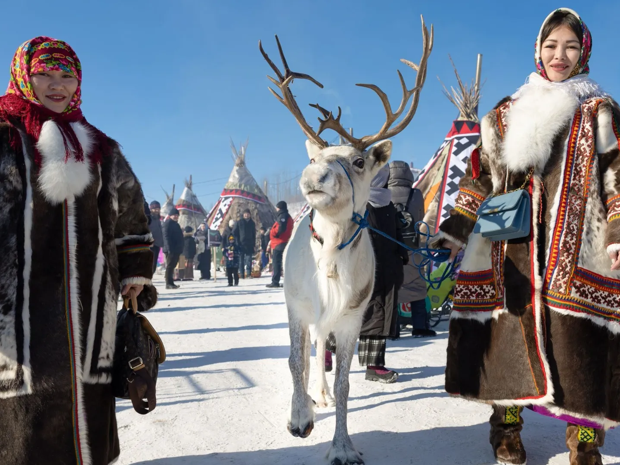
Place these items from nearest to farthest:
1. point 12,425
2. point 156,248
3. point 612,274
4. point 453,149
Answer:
point 12,425
point 612,274
point 453,149
point 156,248

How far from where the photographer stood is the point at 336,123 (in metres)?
3.62

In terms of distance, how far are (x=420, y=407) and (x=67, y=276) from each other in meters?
2.57

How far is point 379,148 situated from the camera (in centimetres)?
335

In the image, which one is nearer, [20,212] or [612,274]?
[20,212]

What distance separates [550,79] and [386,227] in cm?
196

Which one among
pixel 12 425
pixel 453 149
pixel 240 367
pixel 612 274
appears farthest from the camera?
pixel 453 149

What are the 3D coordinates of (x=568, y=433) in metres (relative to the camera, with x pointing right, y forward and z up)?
(1.27, 2.50, -0.99)

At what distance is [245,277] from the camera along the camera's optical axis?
19.0m

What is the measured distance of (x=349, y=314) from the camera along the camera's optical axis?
3.17 m

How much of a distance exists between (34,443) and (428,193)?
11.1 metres

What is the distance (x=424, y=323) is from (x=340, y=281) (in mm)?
3817

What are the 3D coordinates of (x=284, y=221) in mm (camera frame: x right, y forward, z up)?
(-627, 12935, 272)

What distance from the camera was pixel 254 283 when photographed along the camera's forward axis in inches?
621

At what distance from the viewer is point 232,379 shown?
449 cm

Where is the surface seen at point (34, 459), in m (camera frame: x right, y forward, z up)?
(-0.97, 1.88, -0.80)

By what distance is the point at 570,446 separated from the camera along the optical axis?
8.12 ft

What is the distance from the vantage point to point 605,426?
7.53ft

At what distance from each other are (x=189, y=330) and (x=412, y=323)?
3.07 metres

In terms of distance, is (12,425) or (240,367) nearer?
(12,425)

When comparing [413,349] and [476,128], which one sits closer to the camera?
[413,349]

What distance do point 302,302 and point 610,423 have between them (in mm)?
1740

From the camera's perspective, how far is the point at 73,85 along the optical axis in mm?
2276
